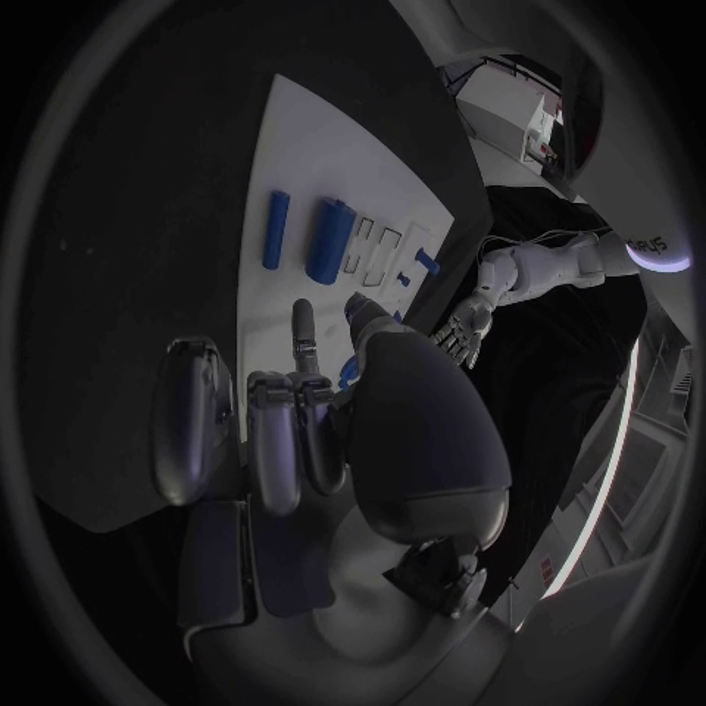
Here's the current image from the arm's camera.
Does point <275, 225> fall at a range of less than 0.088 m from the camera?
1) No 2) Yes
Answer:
1
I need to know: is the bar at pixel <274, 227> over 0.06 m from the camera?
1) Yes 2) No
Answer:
1
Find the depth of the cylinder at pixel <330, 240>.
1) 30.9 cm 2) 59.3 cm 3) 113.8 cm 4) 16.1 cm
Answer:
4
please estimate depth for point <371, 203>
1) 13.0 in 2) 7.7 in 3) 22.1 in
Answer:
2
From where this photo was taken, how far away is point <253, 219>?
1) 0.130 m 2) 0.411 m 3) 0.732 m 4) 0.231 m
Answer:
1
